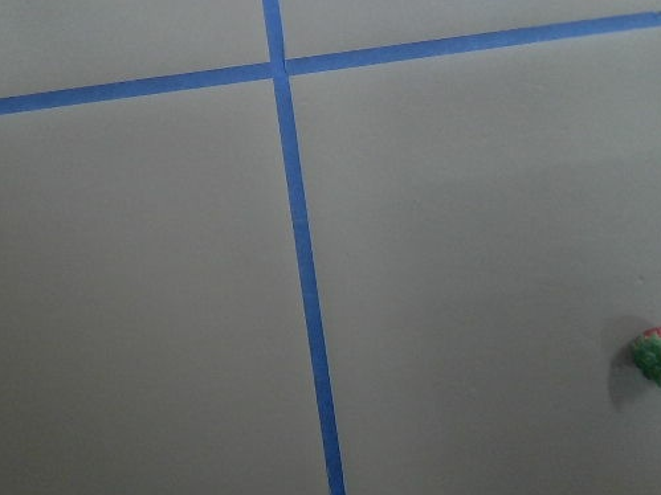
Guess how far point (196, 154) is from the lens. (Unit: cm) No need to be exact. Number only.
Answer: 37
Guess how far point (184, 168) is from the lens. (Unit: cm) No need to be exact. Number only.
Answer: 37
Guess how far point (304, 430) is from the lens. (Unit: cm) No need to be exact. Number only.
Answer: 39
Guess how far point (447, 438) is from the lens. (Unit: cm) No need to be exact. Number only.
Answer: 39
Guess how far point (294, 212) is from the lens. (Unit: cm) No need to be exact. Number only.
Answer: 38
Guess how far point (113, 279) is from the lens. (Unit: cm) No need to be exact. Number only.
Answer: 37
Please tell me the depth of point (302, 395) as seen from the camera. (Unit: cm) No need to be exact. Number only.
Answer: 39
